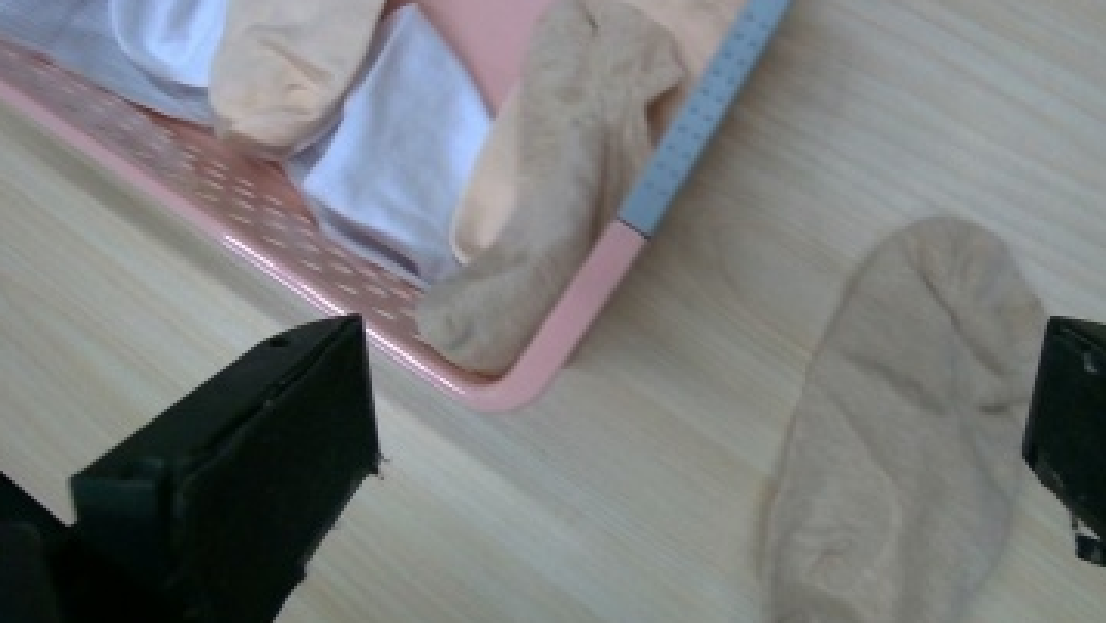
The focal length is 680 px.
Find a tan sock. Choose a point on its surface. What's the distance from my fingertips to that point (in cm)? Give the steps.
Where the fingertips would meet: at (693, 333), depth: about 11.2 cm
Tan sock: at (899, 450), depth: about 24.7 cm
Forward = object depth - fingertip depth = 24.7 - 11.2 = 13.5 cm
Right of the fingertips: about 8.7 cm
Down from the fingertips: about 5.1 cm
Distance = sqrt(forward^2 + right^2 + down^2) = sqrt(13.5^2 + 8.7^2 + 5.1^2) = 16.9 cm
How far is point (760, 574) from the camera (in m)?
0.251
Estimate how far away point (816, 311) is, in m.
0.255
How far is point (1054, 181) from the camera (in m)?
0.247
